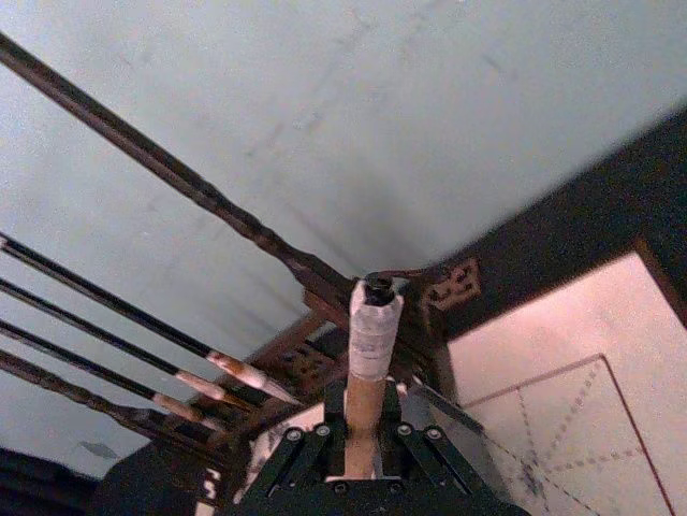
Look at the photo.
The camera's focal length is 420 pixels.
> Is the surface at (198, 253) more remote from the camera than the surface at (438, 214)? Write 1 for yes and 0 for no.
1
> I'd like the distance from the camera to the surface at (652, 332). Measure in centimetres. Answer in a sentence.
I'd say 21.1 cm.
> Work out how far the surface at (161, 118) is from the camera's viewpoint. Measure in centimetres. Tell me briefly.
Close to 31.5 cm.
